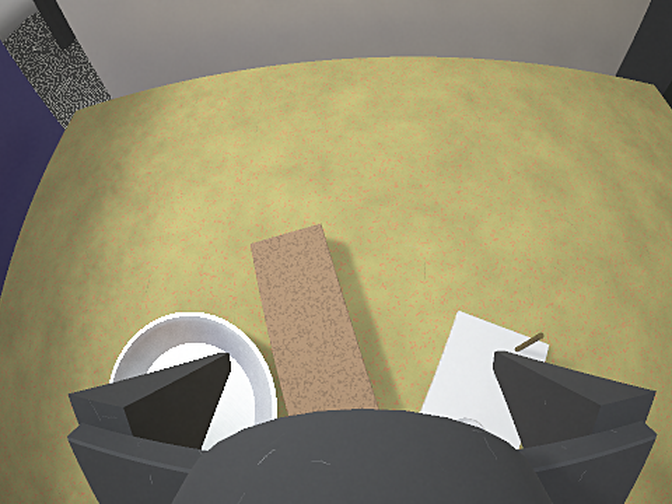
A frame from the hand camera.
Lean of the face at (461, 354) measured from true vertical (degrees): 90
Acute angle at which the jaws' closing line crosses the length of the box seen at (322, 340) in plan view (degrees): 73
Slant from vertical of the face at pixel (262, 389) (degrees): 46
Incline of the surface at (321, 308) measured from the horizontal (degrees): 0
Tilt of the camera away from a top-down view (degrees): 27
